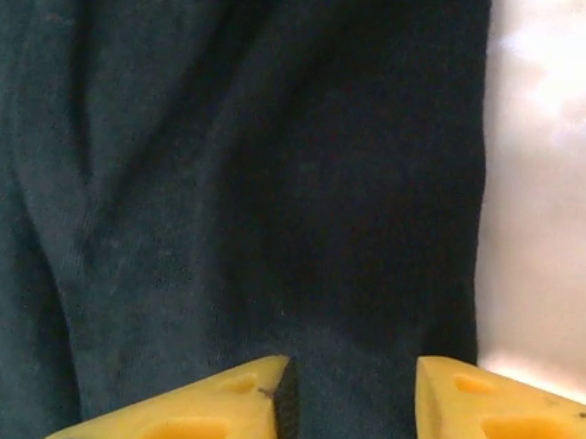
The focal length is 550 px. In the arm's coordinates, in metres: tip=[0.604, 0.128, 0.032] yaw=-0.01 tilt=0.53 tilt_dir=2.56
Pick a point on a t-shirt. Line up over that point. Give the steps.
T-shirt: at (213, 87)
Where the gripper would land: (366, 371)
Gap right in the image ≈ -0.026 m
Gap up in the image ≈ 0.050 m
Image right, in the arm's axes = (cos(yaw), sin(yaw)) = (cos(-0.01), sin(-0.01)) = (1.000, -0.010)
Image up, in the arm's axes = (-sin(yaw), cos(yaw)) = (0.010, 1.000)
Move = gap right * image right + gap up * image up = -0.026 * (1.000, -0.010) + 0.050 * (0.010, 1.000) = (-0.025, 0.050) m
New position = tip + move = (0.604, 0.128) + (-0.025, 0.050) = (0.579, 0.178) m
Distance to move = sqrt((-0.025)^2 + 0.050^2) = 0.056 m
Lined up before the move (within 0.02 m)? 0.056 >= 0.02, so no
